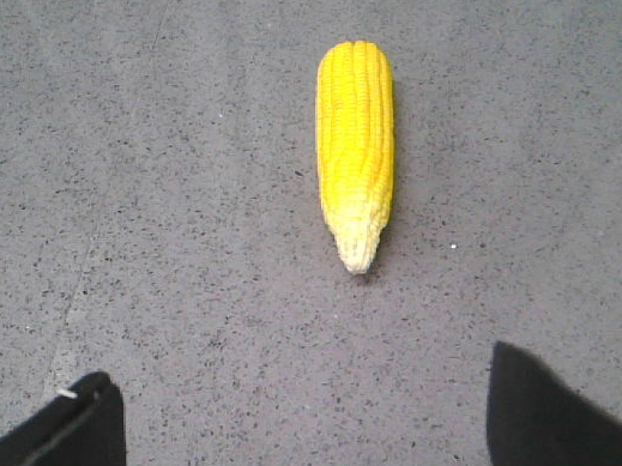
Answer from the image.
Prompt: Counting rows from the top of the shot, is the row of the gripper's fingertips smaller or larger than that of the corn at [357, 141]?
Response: The row number is larger for the gripper's fingertips.

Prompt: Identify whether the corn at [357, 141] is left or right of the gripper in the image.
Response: Right, judging by the image.

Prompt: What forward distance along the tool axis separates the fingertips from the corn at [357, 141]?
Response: 24.7 centimeters forward.

